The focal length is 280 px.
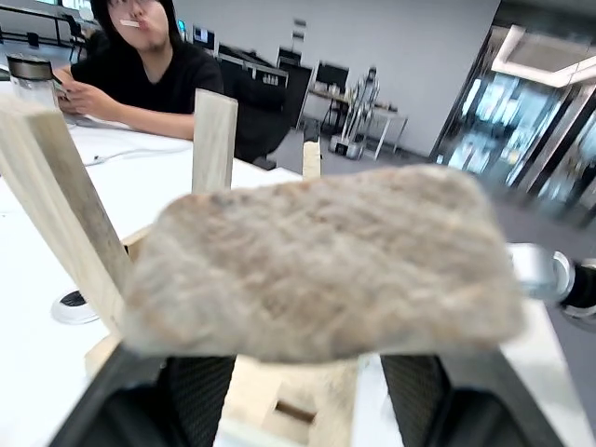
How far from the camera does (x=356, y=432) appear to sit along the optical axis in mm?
269

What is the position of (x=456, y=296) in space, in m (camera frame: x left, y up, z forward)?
(-0.024, -0.009, 0.045)

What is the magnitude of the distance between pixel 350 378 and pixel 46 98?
0.717 m

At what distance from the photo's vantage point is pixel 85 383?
0.254 metres

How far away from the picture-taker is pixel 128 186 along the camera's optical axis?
57.2 cm

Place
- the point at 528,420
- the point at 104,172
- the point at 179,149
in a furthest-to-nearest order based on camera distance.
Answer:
the point at 179,149 > the point at 104,172 > the point at 528,420

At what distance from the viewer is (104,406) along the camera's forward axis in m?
0.047

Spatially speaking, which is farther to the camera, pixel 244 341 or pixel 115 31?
pixel 115 31

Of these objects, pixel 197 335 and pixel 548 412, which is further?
pixel 548 412

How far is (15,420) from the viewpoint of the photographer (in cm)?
21.7

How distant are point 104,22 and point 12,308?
35.21 inches

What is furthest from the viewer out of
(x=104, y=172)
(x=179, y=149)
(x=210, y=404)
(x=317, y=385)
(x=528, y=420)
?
(x=179, y=149)

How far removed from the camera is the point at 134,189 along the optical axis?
0.566m

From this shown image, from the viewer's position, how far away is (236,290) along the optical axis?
0.049 m

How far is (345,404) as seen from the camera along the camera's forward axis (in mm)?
272

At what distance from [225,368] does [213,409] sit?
0.010 metres

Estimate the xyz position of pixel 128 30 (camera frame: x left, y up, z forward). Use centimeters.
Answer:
(49.3, 59.7, 79.1)

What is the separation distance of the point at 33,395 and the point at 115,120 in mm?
832

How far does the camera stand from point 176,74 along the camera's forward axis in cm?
92.0

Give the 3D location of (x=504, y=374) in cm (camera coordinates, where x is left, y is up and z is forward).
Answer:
(-3.5, -2.3, 4.9)

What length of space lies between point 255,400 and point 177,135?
866 millimetres

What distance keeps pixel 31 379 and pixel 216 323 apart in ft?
1.046

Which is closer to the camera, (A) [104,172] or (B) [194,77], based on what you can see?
(A) [104,172]
